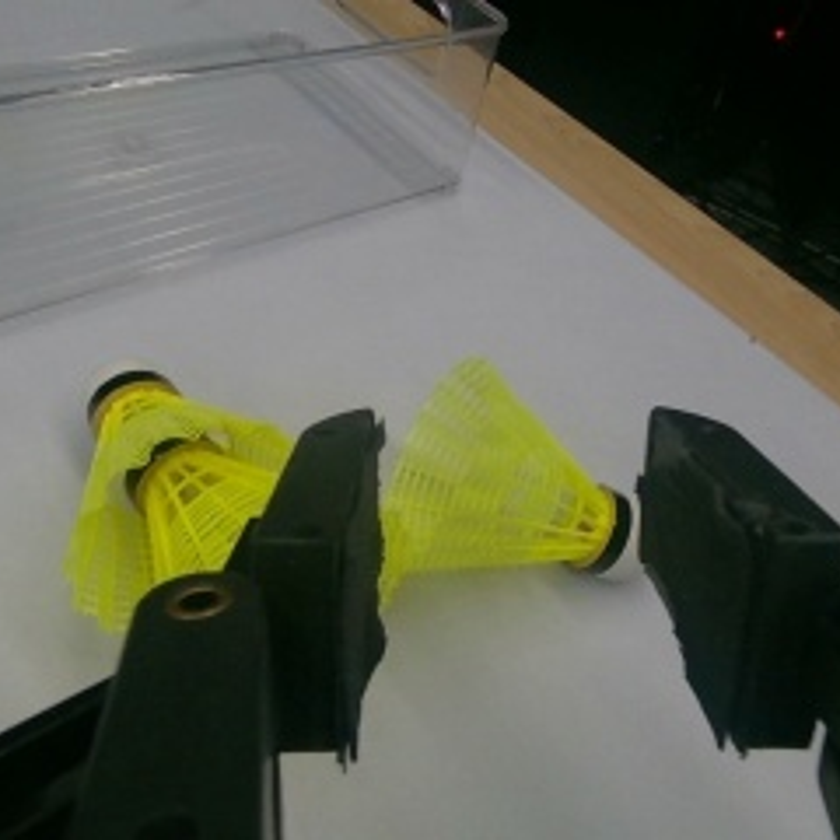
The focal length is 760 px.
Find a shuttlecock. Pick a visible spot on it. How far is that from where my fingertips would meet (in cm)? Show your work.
Where the fingertips would meet: at (506, 464), depth ≈ 11.2 cm
Shuttlecock: at (187, 460), depth ≈ 18.5 cm
Ahead = object depth - fingertip depth = 18.5 - 11.2 = 7.3 cm
Right of the fingertips ≈ -7.2 cm
Down from the fingertips ≈ 0.3 cm
Straight-line distance = √(ahead² + right² + down²) = √(7.3² + (-7.2)² + 0.3²) = 10.3 cm
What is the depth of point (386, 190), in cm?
32.9
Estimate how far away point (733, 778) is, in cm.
20.7
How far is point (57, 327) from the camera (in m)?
0.255
